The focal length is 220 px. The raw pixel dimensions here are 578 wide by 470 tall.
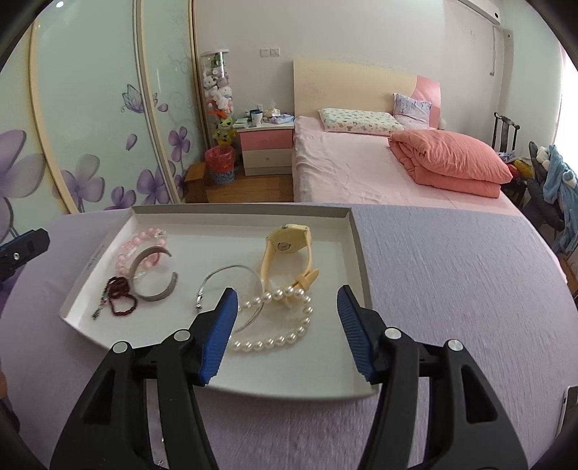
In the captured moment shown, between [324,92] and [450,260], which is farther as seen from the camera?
[324,92]

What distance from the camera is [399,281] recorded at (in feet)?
0.72

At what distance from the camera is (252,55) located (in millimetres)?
1491

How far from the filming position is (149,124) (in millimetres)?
1082

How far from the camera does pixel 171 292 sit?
0.21m

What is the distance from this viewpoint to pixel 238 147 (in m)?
1.91

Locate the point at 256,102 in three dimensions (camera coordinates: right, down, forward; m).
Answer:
(-0.294, -1.231, 1.792)

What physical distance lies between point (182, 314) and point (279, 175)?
1.84 m

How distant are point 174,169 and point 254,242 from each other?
151.1 cm

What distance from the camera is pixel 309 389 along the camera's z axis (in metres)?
0.14

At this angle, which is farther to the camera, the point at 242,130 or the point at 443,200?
the point at 242,130

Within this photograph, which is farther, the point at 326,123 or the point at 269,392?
the point at 326,123

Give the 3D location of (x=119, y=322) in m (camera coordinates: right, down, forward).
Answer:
(-0.184, 0.095, 0.178)

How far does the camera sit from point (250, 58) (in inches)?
59.36

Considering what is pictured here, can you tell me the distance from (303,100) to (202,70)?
3.184ft

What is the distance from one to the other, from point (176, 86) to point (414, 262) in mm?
1874

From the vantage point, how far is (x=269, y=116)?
1722 millimetres
